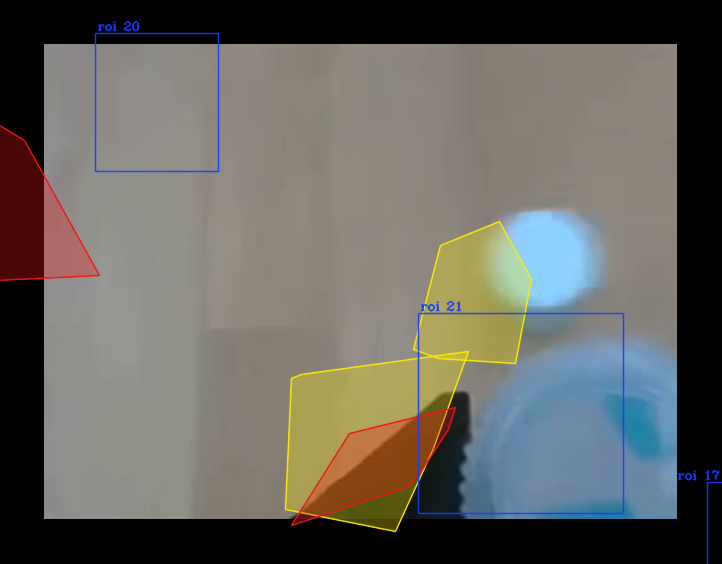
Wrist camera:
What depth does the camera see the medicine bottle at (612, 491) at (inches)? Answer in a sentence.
The picture puts the medicine bottle at (612, 491) at a depth of 3.0 inches.

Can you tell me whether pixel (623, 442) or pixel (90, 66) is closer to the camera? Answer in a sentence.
Checking pixel (623, 442) against pixel (90, 66), the one with less depth is pixel (623, 442).

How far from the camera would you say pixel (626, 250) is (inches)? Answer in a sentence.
The camera's distance to pixel (626, 250) comes out to 9.9 inches.

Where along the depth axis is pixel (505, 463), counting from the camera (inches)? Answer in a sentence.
In camera coordinates, pixel (505, 463) has a depth of 3.1 inches.

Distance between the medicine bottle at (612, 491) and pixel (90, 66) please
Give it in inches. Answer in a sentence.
The actual distance between the medicine bottle at (612, 491) and pixel (90, 66) is close to 11.2 inches.

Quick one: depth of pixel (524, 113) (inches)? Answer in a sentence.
The picture puts pixel (524, 113) at a depth of 10.6 inches.

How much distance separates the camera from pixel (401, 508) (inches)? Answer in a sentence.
In camera coordinates, pixel (401, 508) has a depth of 2.7 inches.

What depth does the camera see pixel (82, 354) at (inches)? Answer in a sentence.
Pixel (82, 354) is at a depth of 11.2 inches.

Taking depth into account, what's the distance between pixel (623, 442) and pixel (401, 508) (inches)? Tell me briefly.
Straight-line distance, pixel (623, 442) to pixel (401, 508): 1.0 inches.

